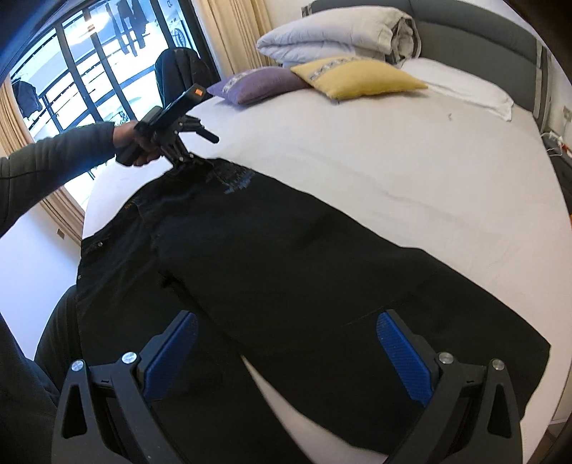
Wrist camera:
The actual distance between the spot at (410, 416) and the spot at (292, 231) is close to 219 millimetres.
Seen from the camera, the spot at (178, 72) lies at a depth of 1192 millimetres.
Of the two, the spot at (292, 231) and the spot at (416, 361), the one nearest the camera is the spot at (416, 361).
